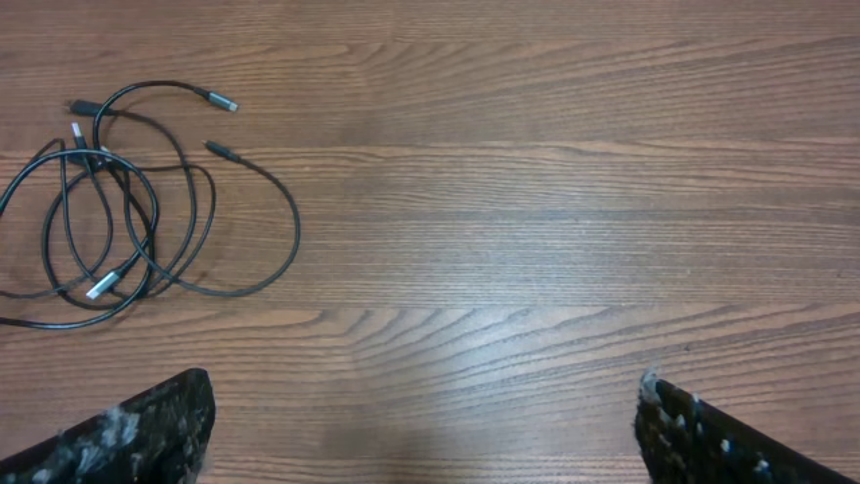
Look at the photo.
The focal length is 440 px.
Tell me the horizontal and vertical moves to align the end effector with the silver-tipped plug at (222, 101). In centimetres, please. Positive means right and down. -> (-21.2, -0.7)
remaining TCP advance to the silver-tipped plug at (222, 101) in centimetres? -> 38.6
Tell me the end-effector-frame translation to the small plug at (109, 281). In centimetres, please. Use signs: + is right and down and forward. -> (-28.8, 13.0, 26.0)
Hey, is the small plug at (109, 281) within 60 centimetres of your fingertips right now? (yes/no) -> yes
